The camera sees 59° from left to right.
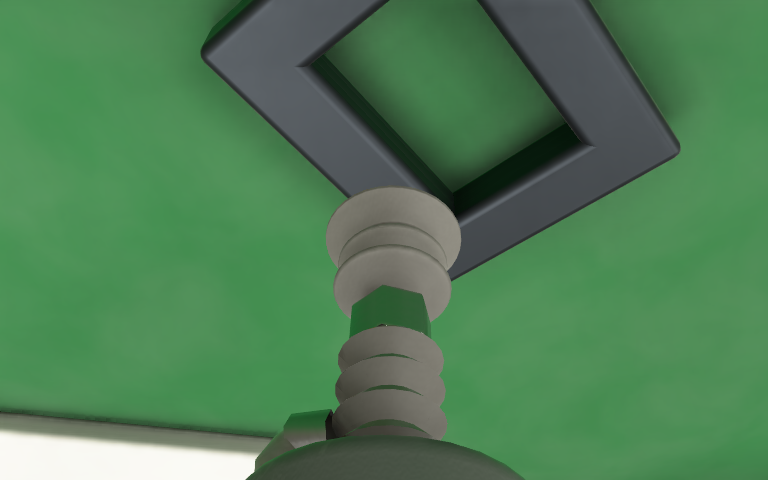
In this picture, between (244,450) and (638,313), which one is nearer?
(638,313)

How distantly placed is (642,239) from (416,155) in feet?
0.263

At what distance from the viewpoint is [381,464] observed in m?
0.067

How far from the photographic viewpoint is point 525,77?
0.181 meters

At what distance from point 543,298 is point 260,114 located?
0.388ft

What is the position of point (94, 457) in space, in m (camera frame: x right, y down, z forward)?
(-0.121, 0.091, 0.283)

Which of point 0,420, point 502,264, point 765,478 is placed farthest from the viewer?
point 765,478

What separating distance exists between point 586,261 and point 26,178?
178 mm

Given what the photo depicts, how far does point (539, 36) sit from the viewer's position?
0.514 ft

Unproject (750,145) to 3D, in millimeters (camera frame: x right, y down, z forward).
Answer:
(104, -27, 193)

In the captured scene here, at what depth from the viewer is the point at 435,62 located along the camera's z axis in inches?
7.03

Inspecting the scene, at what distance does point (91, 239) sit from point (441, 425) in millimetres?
166

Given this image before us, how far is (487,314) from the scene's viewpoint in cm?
23.9

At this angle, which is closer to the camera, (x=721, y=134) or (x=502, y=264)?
(x=721, y=134)

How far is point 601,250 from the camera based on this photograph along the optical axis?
219 millimetres

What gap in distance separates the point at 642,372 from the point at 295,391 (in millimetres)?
135

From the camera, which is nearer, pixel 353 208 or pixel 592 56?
pixel 353 208

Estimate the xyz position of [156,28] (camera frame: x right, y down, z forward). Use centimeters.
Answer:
(-5.9, -5.4, 17.4)

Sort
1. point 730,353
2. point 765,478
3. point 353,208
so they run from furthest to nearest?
point 765,478 > point 730,353 > point 353,208

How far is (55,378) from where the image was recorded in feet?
0.879

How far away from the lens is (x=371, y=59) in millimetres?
178

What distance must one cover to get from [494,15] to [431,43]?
2.5 cm

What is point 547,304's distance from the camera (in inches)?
9.27
